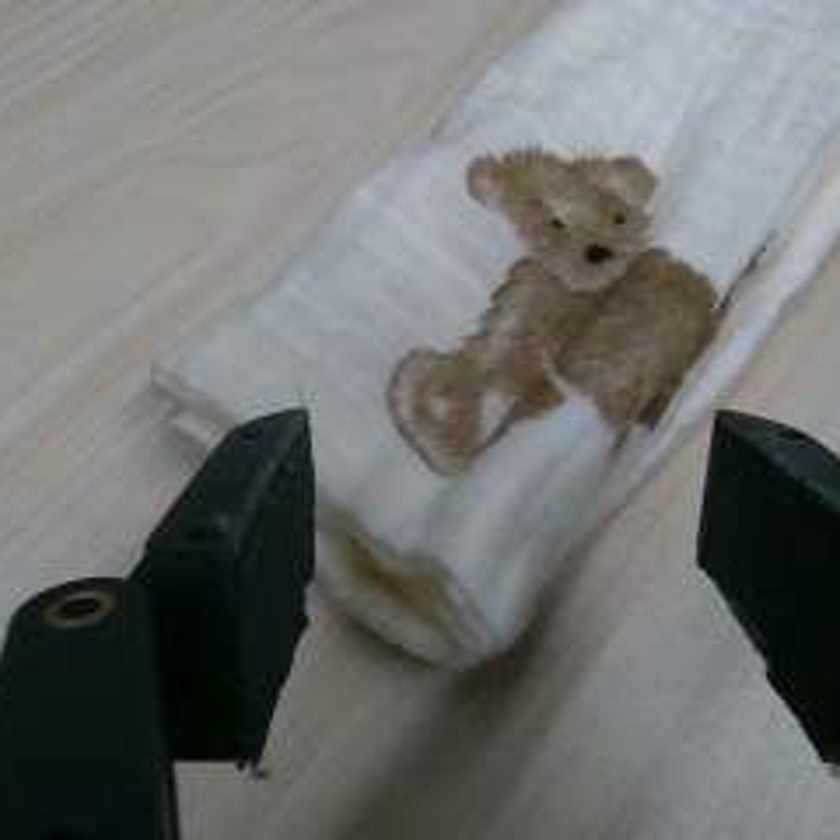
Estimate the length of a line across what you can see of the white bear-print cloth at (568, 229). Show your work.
True size ≈ 8.7 cm
Edge pixels: (454, 108), (722, 394)
Size in pixels = √((722 − 454)² + (394 − 108)²) = 392 px
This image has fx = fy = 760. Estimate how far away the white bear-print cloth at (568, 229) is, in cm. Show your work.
Depth = focal length × true size ÷ size in pixels = 760 × 8.7 ÷ 392 = 16.9 cm
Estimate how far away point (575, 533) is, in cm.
13.4
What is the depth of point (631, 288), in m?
0.151
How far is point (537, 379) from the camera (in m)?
0.139
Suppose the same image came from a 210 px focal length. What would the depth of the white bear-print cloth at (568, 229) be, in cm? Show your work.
Depth = focal length × true size ÷ size in pixels = 210 × 8.7 ÷ 392 = 4.7 cm
